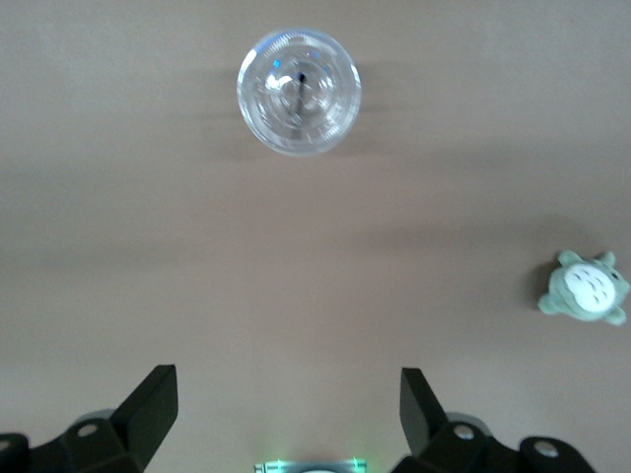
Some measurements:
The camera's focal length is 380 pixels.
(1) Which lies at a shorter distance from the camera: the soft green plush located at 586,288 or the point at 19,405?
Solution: the soft green plush located at 586,288
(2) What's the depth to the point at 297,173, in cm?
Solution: 47.6 cm
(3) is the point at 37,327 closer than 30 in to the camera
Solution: yes
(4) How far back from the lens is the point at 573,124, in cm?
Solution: 46.0 cm
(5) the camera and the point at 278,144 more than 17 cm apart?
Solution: yes
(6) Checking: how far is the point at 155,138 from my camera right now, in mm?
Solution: 455 mm
